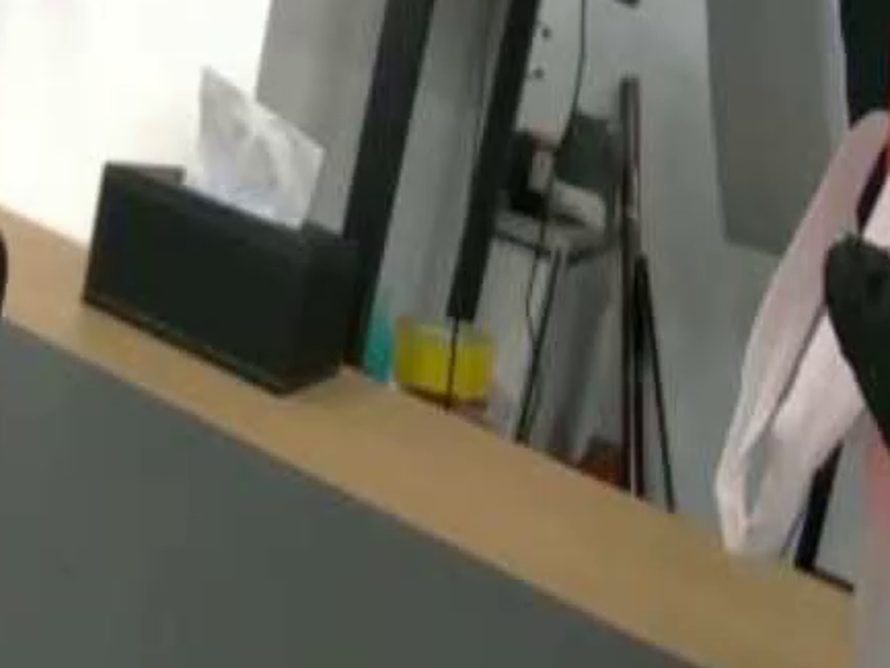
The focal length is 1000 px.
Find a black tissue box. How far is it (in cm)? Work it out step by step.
Position in the image: (243, 290)
Opposite edges: (94, 227), (348, 329)
Span in pixels = √((348 - 94)² + (329 - 227)²) = 274 px
Actual span ≈ 23.0 cm
Distance = focal length · actual span / span in pixels = 1000 · 23.0 / 274 = 83.9 cm
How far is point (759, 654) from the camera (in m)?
0.612
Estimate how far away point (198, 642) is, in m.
0.443
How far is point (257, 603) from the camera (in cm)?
48.6
